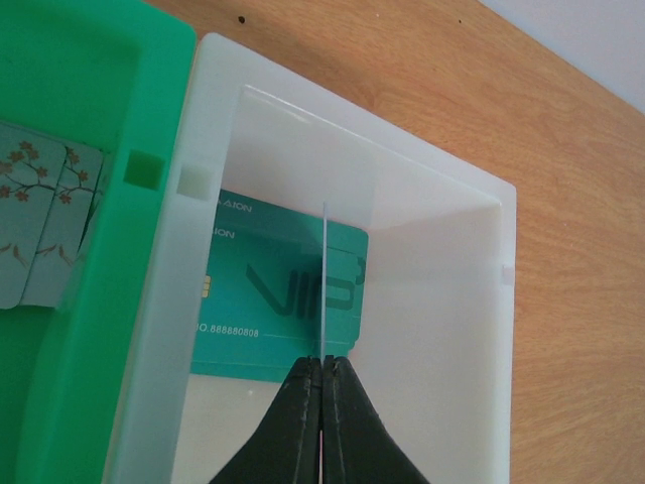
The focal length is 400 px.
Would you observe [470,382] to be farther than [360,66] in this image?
No

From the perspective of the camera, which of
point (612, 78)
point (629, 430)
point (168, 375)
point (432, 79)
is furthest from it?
point (612, 78)

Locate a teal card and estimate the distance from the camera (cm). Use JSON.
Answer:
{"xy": [262, 292], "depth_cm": 16.3}

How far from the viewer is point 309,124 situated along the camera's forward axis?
103 millimetres

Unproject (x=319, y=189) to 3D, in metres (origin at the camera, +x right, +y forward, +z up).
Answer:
(0.000, 0.151, 0.019)

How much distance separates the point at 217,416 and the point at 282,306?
5.0 centimetres

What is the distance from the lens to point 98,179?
0.130 metres

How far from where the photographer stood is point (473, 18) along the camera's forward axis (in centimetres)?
28.4

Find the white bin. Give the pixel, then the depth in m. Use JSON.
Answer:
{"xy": [443, 292], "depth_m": 0.153}

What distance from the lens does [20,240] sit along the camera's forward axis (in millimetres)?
118

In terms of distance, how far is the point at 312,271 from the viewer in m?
0.177

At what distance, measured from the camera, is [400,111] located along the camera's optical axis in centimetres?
23.2

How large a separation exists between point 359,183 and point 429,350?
0.232 ft

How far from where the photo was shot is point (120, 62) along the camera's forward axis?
0.084m

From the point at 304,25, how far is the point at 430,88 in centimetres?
9.3

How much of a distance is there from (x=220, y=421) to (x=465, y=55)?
0.272 metres

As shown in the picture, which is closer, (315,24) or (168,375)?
(168,375)

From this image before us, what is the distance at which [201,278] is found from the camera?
7.9cm

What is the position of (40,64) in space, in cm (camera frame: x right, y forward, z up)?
(-6.3, 8.9, 4.0)

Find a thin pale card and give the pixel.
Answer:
[325, 277]

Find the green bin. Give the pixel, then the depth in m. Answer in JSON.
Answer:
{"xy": [91, 61], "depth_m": 0.085}
